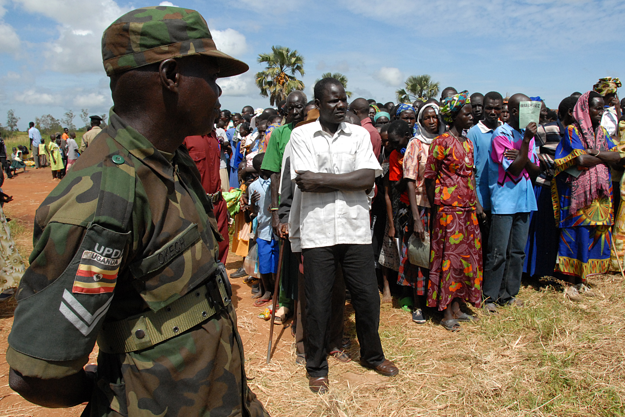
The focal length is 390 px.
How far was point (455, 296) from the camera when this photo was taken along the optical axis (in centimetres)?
400

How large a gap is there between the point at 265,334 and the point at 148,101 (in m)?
3.32

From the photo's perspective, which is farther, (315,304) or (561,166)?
(561,166)

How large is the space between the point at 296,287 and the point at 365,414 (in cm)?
163

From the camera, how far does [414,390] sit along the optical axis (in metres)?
2.94

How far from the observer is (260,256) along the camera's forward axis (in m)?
4.57

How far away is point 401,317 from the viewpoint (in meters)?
4.28

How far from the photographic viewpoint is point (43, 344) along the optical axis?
890 millimetres

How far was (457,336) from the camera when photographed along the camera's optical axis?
378 cm

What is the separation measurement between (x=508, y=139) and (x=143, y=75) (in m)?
3.97

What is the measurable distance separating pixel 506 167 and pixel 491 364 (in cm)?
200

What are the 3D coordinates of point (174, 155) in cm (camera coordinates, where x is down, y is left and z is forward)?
(-18, 47, 134)

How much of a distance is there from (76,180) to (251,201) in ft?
12.3

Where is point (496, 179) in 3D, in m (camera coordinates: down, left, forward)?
(-0.31, -1.96, 4.20)

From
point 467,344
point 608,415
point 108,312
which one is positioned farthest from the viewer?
point 467,344

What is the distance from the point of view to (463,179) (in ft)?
12.4

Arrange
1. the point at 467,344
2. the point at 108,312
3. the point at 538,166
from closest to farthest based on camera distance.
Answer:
the point at 108,312 → the point at 467,344 → the point at 538,166

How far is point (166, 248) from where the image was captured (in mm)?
1067

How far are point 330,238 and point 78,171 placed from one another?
6.59ft

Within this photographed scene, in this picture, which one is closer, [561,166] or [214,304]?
[214,304]

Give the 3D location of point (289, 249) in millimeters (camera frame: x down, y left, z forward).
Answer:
(420, 241, 4051)

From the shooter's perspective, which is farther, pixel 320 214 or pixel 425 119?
pixel 425 119

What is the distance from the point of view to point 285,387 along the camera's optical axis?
10.0ft
